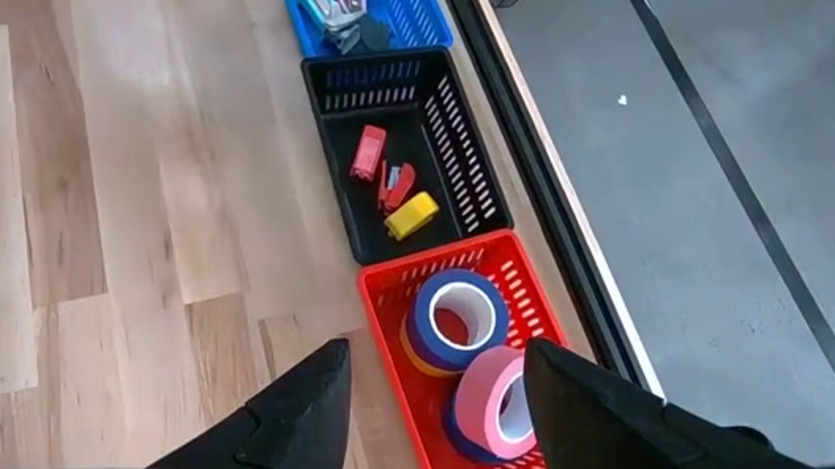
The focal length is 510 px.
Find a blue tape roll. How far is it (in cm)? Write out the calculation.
Location: (458, 291)
Edges: (412, 348), (496, 289)
Size in the image = √((496 - 412)² + (348 - 289)²) = 103 px
Physical size ≈ 6.6 cm
Distance = focal length · physical size / size in the image = 510 · 6.6 / 103 = 32.7 cm
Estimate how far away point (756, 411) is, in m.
1.364
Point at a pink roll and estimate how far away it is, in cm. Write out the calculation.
Location: (493, 425)
Edges: (484, 351), (499, 456)
Size in the image = √((499 - 484)² + (456 - 351)²) = 106 px
Physical size ≈ 5.9 cm
Distance = focal length · physical size / size in the image = 510 · 5.9 / 106 = 28.4 cm
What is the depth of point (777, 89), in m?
1.878
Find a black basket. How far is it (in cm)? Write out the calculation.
Location: (395, 90)
Edges: (329, 165), (475, 125)
Size in the image = √((475 - 329)² + (165 - 125)²) = 151 px
Physical size ≈ 11.4 cm
Distance = focal length · physical size / size in the image = 510 · 11.4 / 151 = 38.5 cm
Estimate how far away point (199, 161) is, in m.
0.377
